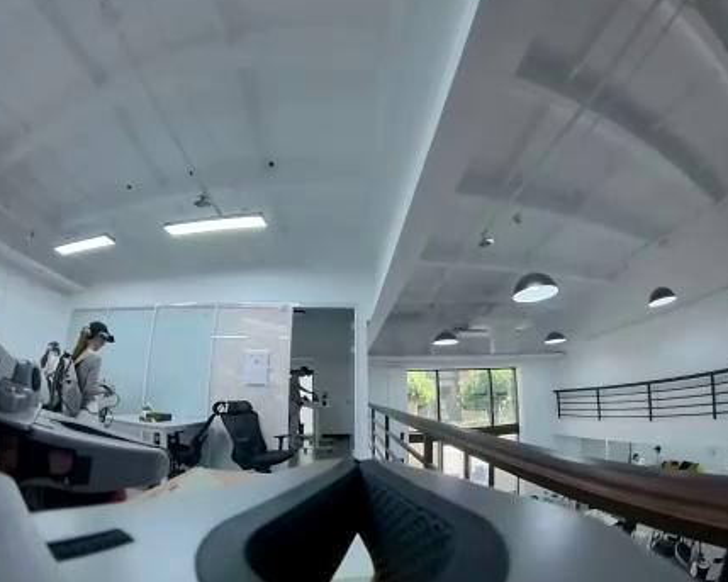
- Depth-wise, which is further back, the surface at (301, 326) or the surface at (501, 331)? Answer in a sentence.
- The surface at (301, 326) is further.
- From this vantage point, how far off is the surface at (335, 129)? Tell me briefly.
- About 2.54m from the camera.
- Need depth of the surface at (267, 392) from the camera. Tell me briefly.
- Somewhere near 2.98m.
